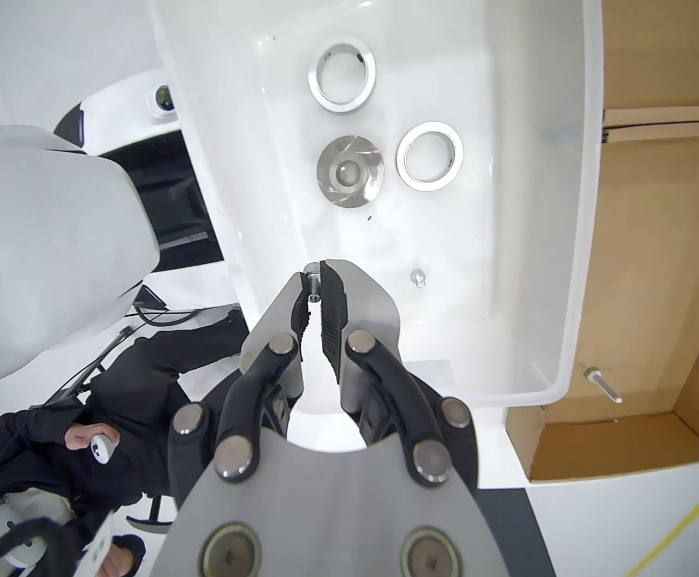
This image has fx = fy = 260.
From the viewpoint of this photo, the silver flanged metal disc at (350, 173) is 20.4 cm away.
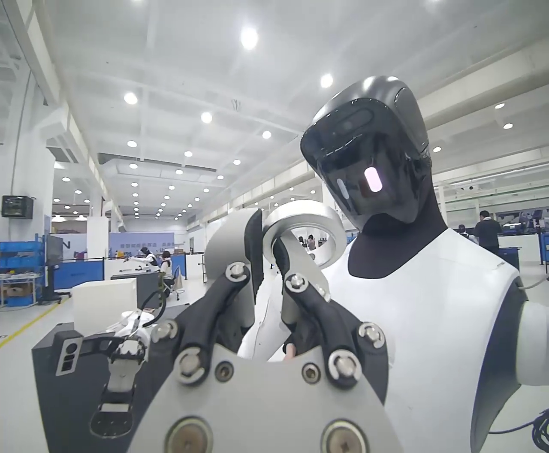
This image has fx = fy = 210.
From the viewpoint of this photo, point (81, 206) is 688.2 cm away.
